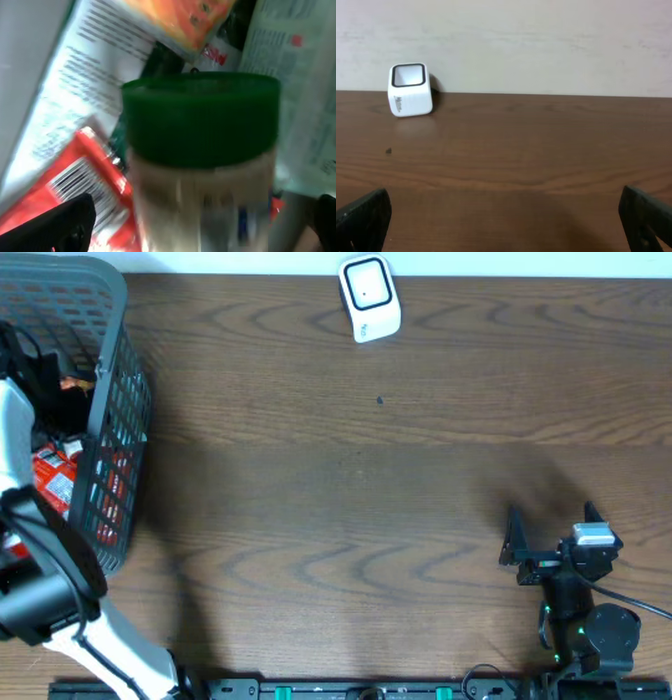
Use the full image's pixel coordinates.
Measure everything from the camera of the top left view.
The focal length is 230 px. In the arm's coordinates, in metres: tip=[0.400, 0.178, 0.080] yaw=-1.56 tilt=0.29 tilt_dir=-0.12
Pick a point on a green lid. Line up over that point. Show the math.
Green lid: at (201, 115)
Spot straight below the gripper: (200, 206)
Offset right in the picture: about -0.002 m
Offset up in the picture: about 0.041 m
Picture right, in the arm's axes = (cos(yaw), sin(yaw)) = (cos(-1.56), sin(-1.56)) = (0.011, -1.000)
Picture up, in the arm's axes = (-sin(yaw), cos(yaw)) = (1.000, 0.011)
Move = offset right * picture right + offset up * picture up = -0.002 * (0.011, -1.000) + 0.041 * (1.000, 0.011) = (0.041, 0.002) m
Target = tip + move = (0.400, 0.178) + (0.041, 0.002) = (0.441, 0.180) m
Length of the move = sqrt(0.041^2 + 0.002^2) = 0.041 m
Lined up before moving (within 0.02 m)? 0.041 >= 0.02, so no
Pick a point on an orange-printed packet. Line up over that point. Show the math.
Orange-printed packet: at (186, 17)
Spot straight below the gripper: (200, 206)
Offset right in the picture: about -0.007 m
Offset up in the picture: about 0.081 m
Picture right, in the arm's axes = (cos(yaw), sin(yaw)) = (cos(-1.56), sin(-1.56)) = (0.011, -1.000)
Picture up, in the arm's axes = (-sin(yaw), cos(yaw)) = (1.000, 0.011)
Move = offset right * picture right + offset up * picture up = -0.007 * (0.011, -1.000) + 0.081 * (1.000, 0.011) = (0.081, 0.008) m
Target = tip + move = (0.400, 0.178) + (0.081, 0.008) = (0.481, 0.186) m
Length of the move = sqrt(0.081^2 + 0.008^2) = 0.081 m
Lined up before moving (within 0.02 m)? 0.081 >= 0.02, so no
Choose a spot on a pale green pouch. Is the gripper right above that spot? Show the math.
Pale green pouch: at (327, 91)
Spot straight below the gripper: (200, 206)
Offset right in the picture: about 0.067 m
Offset up in the picture: about 0.048 m
Picture right, in the arm's axes = (cos(yaw), sin(yaw)) = (cos(-1.56), sin(-1.56)) = (0.011, -1.000)
Picture up, in the arm's axes = (-sin(yaw), cos(yaw)) = (1.000, 0.011)
Move = offset right * picture right + offset up * picture up = 0.067 * (0.011, -1.000) + 0.048 * (1.000, 0.011) = (0.049, -0.066) m
Target = tip + move = (0.400, 0.178) + (0.049, -0.066) = (0.449, 0.112) m
Length of the move = sqrt(0.049^2 + (-0.066)^2) = 0.082 m
Lined up (within 0.02 m)? 0.082 >= 0.02, so no
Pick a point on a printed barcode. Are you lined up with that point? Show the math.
Printed barcode: at (75, 185)
Spot straight below the gripper: (200, 206)
Offset right in the picture: about -0.067 m
Offset up in the picture: about -0.003 m
Picture right, in the arm's axes = (cos(yaw), sin(yaw)) = (cos(-1.56), sin(-1.56)) = (0.011, -1.000)
Picture up, in the arm's axes = (-sin(yaw), cos(yaw)) = (1.000, 0.011)
Move = offset right * picture right + offset up * picture up = -0.067 * (0.011, -1.000) + (-0.003) * (1.000, 0.011) = (-0.004, 0.067) m
Target = tip + move = (0.400, 0.178) + (-0.004, 0.067) = (0.396, 0.245) m
Length of the move = sqrt((-0.004)^2 + 0.067^2) = 0.067 m
Lined up (within 0.02 m)? 0.067 >= 0.02, so no
